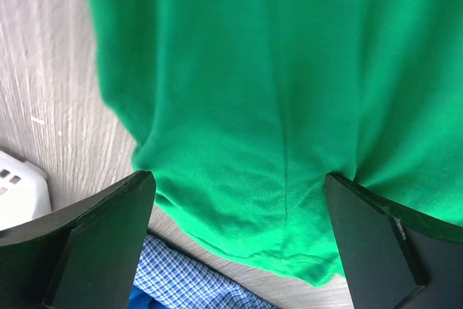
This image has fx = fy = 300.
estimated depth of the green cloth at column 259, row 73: 11.9 centimetres
